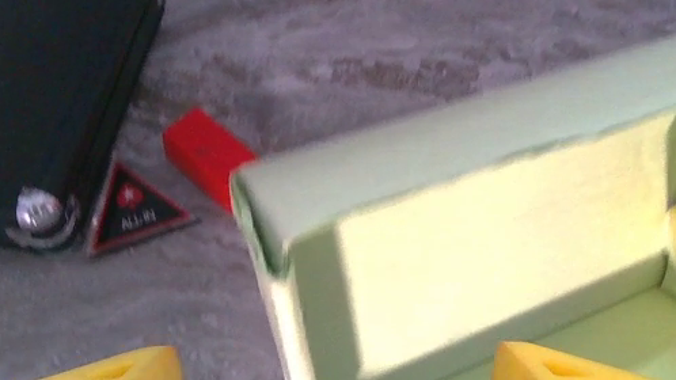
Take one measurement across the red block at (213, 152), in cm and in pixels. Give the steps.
True span ≈ 3.7 cm
Opposite edges: (191, 179), (230, 133)
Span in the image = √((230 − 191)² + (179 − 133)²) = 60 px
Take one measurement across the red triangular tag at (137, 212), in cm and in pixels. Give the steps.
True span ≈ 4.4 cm
Opposite edges: (110, 250), (155, 189)
Span in the image = √((155 − 110)² + (250 − 189)²) = 76 px
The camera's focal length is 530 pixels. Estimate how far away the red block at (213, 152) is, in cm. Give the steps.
Depth = focal length × true span / span in the image = 530 × 3.7 / 60 = 32.7 cm
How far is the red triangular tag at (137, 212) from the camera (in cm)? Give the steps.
Depth = focal length × true span / span in the image = 530 × 4.4 / 76 = 30.7 cm
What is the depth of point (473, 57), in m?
0.437
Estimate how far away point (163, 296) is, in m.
0.304
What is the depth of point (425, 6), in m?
0.457
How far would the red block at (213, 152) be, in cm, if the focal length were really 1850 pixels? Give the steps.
Depth = focal length × true span / span in the image = 1850 × 3.7 / 60 = 114.1 cm
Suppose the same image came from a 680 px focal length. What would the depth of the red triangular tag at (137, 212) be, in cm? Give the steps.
Depth = focal length × true span / span in the image = 680 × 4.4 / 76 = 39.4 cm
